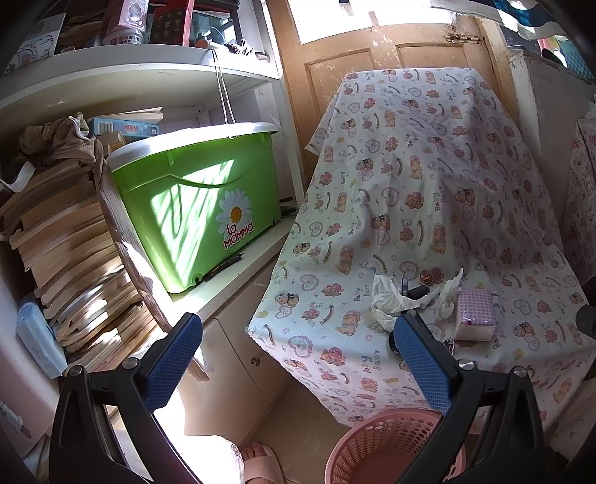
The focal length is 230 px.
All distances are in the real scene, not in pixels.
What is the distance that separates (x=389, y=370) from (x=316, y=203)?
0.364 meters

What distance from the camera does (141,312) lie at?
0.289 metres

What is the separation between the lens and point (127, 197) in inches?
10.36

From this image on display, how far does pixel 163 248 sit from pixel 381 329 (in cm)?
34.8

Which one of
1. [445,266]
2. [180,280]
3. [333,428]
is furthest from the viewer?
[333,428]

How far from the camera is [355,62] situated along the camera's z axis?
0.527 meters

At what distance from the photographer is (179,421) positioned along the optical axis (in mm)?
276

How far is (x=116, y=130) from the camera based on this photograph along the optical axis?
10.67 inches

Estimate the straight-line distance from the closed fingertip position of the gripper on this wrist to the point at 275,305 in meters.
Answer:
0.222

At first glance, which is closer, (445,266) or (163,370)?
(163,370)

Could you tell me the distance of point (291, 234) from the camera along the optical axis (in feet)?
1.606

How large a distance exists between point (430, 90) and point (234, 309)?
2.131 feet

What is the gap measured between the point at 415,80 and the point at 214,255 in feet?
2.041

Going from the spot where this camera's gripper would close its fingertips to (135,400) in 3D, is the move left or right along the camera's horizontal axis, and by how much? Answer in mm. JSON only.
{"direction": "left", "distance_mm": 48}

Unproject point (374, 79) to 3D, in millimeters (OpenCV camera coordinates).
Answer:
(199, -429, 438)

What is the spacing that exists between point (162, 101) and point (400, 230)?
663mm

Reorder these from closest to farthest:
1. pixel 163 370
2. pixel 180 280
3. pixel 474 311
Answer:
pixel 163 370 < pixel 474 311 < pixel 180 280

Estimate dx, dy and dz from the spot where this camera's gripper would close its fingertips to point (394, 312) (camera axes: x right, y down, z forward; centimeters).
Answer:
(12.1, 4.5, 12.7)

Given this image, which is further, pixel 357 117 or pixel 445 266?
pixel 357 117

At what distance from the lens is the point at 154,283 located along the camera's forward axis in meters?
0.274

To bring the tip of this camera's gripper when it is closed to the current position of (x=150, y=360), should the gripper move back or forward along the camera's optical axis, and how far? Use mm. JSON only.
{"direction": "back", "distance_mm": 65}

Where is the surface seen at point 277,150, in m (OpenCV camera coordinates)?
(-0.055, -0.286, 0.628)

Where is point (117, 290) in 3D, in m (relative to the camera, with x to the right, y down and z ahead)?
(-0.264, 0.063, 0.259)

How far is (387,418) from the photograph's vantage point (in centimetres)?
31.2

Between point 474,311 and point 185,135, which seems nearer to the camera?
point 474,311

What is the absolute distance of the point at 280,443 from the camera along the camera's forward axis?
443mm

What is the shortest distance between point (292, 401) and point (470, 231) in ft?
2.056
